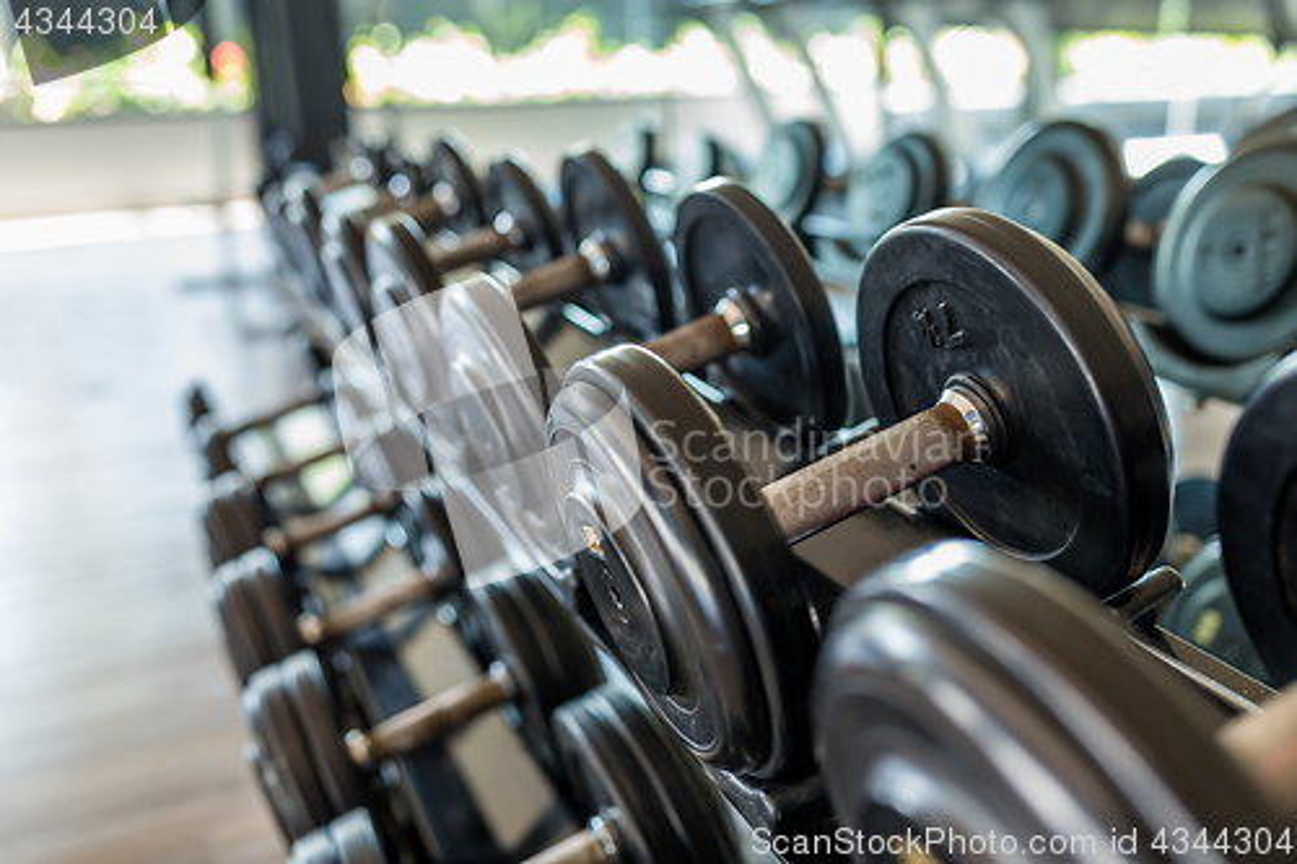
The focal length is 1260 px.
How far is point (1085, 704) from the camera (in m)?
0.406
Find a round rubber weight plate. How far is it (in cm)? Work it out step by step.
Location: (1012, 714)
Endpoints: (826, 652), (1277, 818)
Apparent size = sqrt((1277 - 826)^2 + (818 - 652)^2) = 481 px
True size: about 16.1 cm
Depth = focal length * true size / apparent size = 1260 * 16.1 / 481 = 42.2 cm
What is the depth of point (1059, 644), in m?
0.421
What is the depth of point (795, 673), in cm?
60.4
